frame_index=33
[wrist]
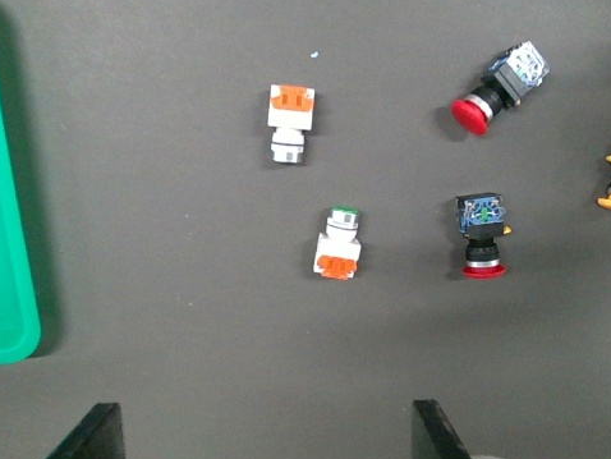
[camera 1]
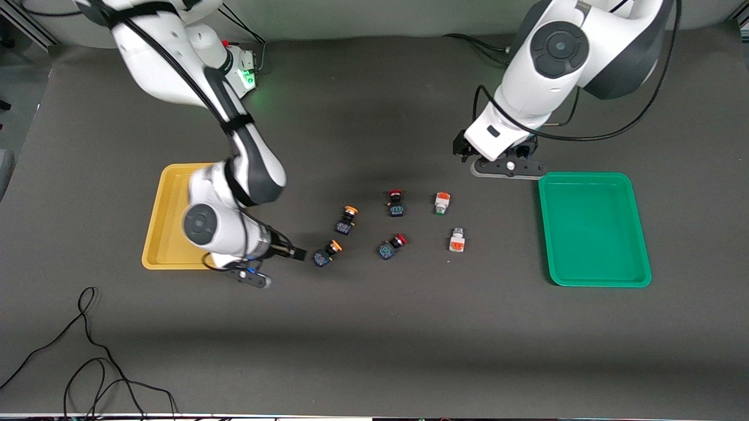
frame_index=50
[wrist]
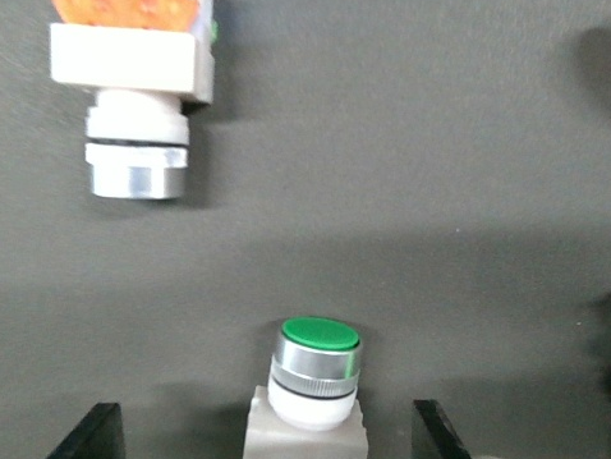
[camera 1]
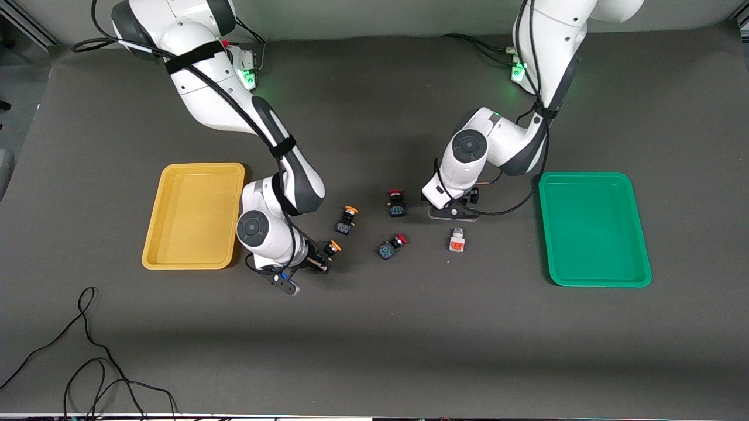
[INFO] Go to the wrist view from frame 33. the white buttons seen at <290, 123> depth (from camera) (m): 0.418
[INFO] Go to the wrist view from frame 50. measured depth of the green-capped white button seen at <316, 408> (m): 0.146
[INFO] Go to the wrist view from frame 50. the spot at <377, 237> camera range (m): 0.164
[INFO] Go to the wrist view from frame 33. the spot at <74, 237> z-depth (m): 0.460
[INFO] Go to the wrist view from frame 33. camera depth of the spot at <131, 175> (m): 0.450
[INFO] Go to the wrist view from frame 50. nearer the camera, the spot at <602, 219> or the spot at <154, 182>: spot at <154, 182>
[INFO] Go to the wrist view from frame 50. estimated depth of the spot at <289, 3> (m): 0.153
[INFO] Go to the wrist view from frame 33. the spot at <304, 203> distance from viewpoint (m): 0.462
